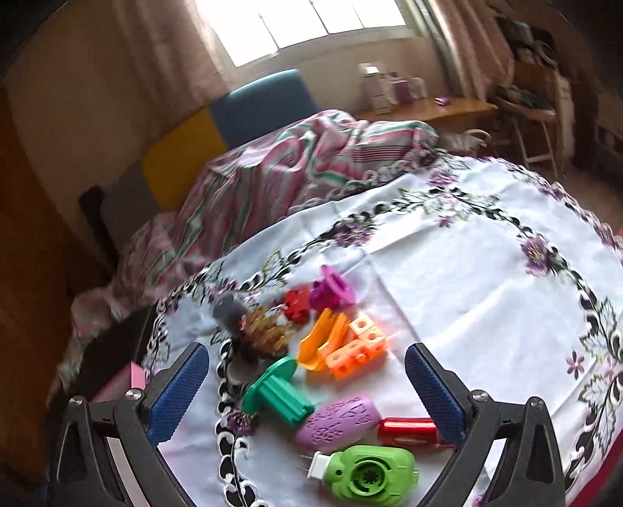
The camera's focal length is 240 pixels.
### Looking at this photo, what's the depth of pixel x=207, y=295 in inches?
16.0 in

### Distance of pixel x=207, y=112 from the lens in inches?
29.1 in

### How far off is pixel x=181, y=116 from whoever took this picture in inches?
30.2 in

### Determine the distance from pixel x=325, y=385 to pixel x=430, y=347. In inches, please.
4.3 in

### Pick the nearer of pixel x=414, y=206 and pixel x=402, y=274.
pixel x=402, y=274

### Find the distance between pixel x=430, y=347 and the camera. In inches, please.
7.9 in

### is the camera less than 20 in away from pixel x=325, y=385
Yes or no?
yes

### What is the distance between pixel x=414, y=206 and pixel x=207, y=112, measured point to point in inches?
34.2 in

